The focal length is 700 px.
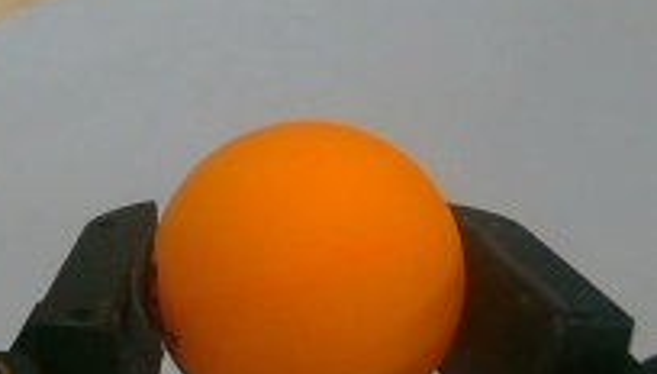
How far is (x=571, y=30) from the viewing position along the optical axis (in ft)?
1.349

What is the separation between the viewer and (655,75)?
0.406 m

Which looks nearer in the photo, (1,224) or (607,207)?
(1,224)

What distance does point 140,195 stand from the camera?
0.291 meters

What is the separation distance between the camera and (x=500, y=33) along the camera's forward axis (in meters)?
0.398

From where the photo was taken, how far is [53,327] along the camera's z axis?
0.065 m

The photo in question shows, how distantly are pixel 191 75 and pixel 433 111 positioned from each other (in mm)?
118

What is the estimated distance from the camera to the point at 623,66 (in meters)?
0.405

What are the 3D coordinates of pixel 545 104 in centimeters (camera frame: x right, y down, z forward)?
(10.7, -4.0, 37.5)

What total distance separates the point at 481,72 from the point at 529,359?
317mm

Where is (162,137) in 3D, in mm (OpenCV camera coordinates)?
(-75, -22, 310)

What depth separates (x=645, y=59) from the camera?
412 mm

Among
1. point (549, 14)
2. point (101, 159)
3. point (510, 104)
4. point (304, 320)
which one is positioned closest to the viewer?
point (304, 320)

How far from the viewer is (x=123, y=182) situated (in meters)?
0.292

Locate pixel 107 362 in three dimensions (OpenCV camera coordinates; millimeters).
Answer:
(-22, 17, 66)

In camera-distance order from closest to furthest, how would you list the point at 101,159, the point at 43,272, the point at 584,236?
the point at 43,272
the point at 101,159
the point at 584,236

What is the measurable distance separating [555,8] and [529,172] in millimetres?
121

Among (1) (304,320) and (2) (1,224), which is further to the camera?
(2) (1,224)

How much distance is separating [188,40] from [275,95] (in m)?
0.052

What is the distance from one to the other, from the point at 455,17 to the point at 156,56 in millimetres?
164

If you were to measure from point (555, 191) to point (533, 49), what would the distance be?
0.090 metres

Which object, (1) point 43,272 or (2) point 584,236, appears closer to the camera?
(1) point 43,272

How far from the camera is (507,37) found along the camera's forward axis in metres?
0.398
